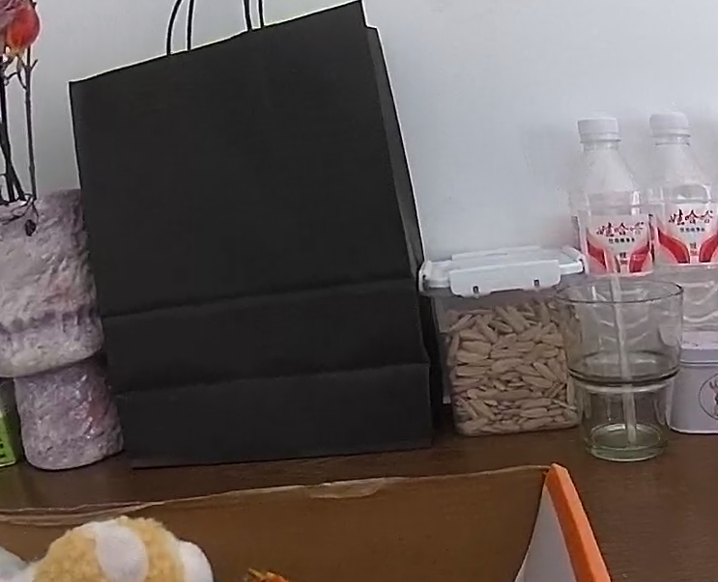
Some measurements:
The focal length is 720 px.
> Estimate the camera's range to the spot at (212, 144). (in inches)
About 20.5 inches from the camera.
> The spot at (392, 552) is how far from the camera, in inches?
11.5 inches, roughly.
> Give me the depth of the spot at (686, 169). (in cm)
I'd say 53.1 centimeters.
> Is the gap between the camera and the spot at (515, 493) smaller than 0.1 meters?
Nope
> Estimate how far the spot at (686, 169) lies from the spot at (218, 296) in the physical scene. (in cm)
38.1 centimeters
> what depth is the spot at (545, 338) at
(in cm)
The depth is 50.0 centimeters.
